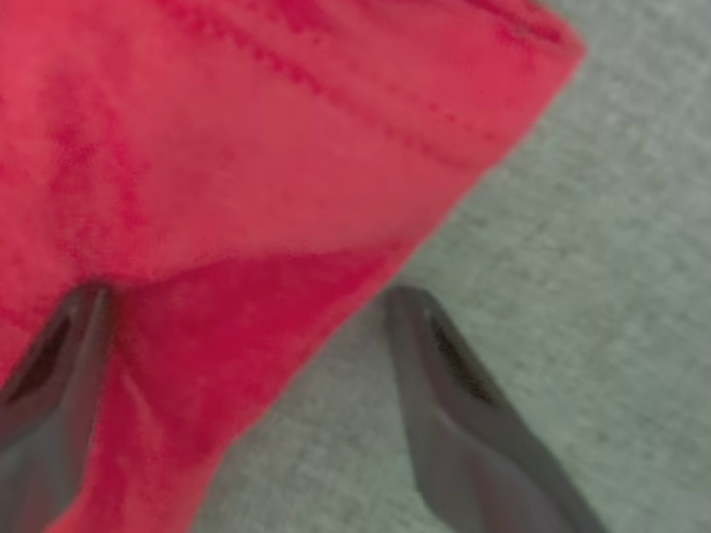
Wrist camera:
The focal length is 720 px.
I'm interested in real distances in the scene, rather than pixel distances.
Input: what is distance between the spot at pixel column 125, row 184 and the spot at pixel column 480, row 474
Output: My estimate is 5.4 cm.
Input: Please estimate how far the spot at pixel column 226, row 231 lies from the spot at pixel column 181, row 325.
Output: Best guess: 1.5 cm.
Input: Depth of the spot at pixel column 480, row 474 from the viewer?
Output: Estimated at 7.7 cm.
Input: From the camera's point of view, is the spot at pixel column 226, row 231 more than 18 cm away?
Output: no
